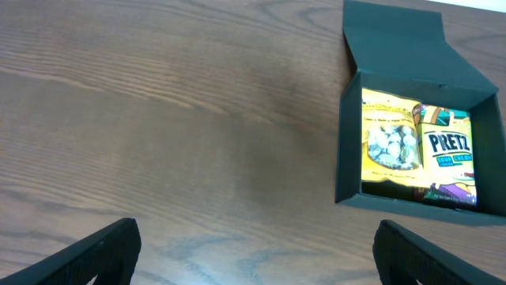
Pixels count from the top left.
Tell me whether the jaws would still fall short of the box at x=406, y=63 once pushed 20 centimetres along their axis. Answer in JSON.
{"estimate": true}
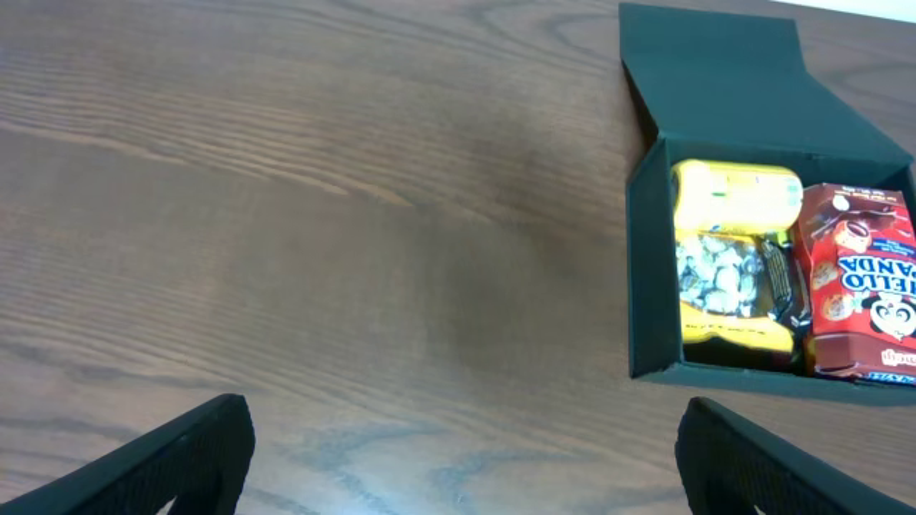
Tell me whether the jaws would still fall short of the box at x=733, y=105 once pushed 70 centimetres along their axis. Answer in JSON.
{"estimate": false}
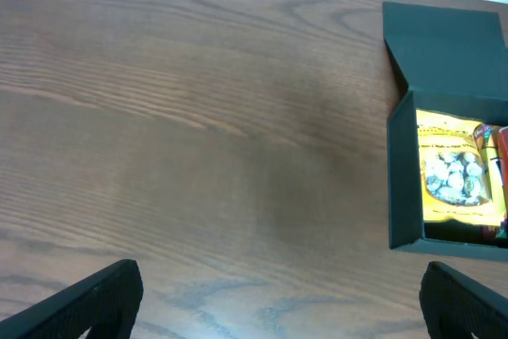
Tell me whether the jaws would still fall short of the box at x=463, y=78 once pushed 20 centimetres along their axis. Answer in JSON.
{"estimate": true}
